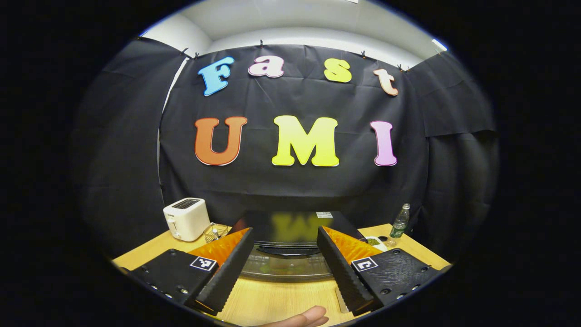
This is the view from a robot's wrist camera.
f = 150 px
distance camera to the white toaster at (186, 219): 41.2 cm.
more distant of the tray at (375, 241) / pixel (163, 169): Pixel (163, 169).
pixel (230, 156) vs pixel (199, 235) closest: Pixel (199, 235).
pixel (224, 170) camera range: 70.8 cm.
viewer distance to pixel (297, 187): 72.5 cm.
camera-to-pixel (367, 192) distance: 72.8 cm.
true distance the tray at (375, 241) to pixel (366, 105): 84.1 cm.
pixel (366, 105) observed depth: 73.2 cm.
